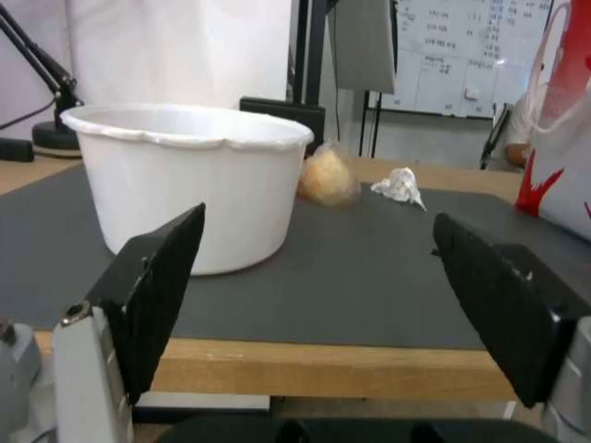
shallower of the bowl near [184, 179] and the spot at pixel [393, 146]: bowl near [184, 179]
the spot at pixel [32, 21] depth from viewpoint (inches): 28.3
extra camera distance the spot at pixel [527, 18] compared to the spot at pixel [148, 76] (inches): 80.6
Euclidean distance the spot at pixel [514, 196] to the spot at pixel [261, 168] (inches): 25.5
camera-to-spot at pixel [244, 120] distance (inches): 15.9
true distance the spot at pixel [393, 146] to the bowl near [184, 179] (inches): 134.9
